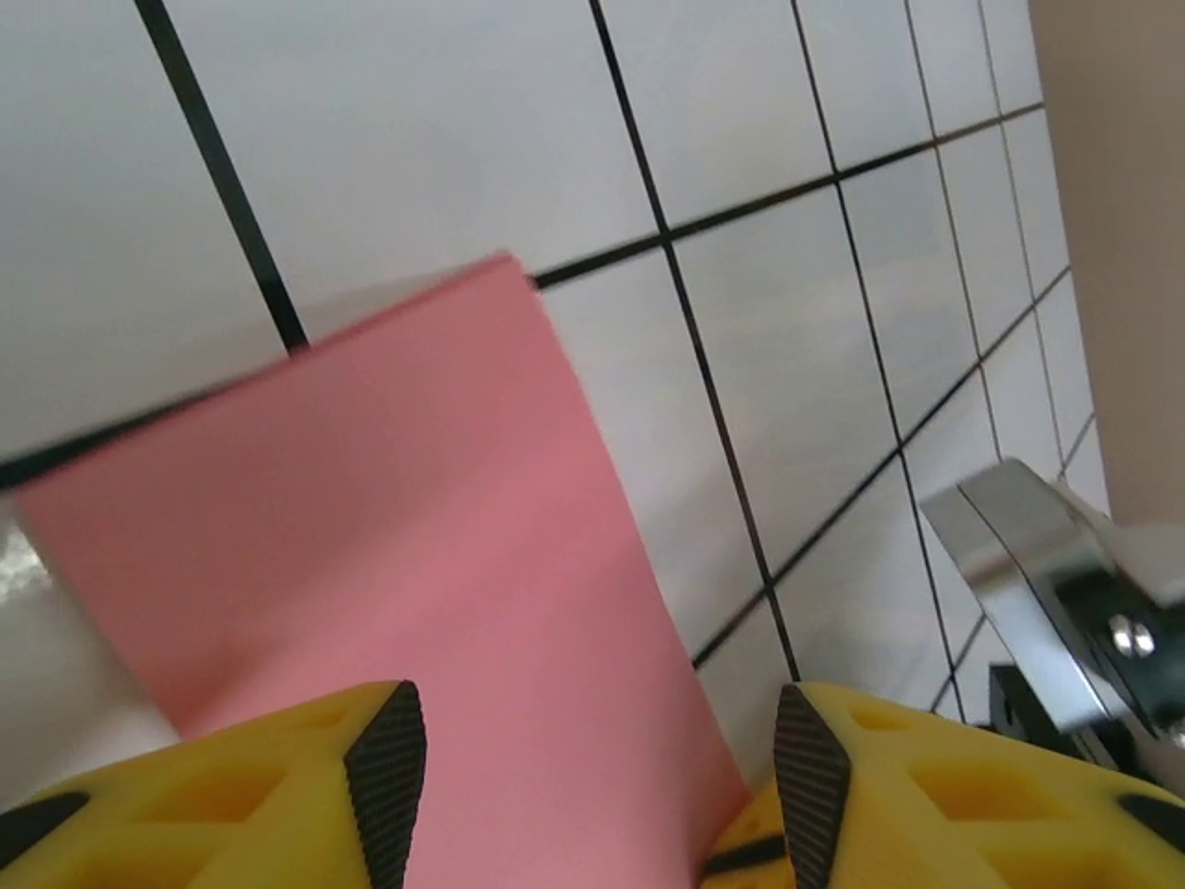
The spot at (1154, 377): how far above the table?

Around 23 mm

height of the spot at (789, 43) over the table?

Around 0 mm

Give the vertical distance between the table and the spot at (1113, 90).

Around 22 mm

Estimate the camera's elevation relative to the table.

Around 117 mm

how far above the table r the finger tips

Around 48 mm

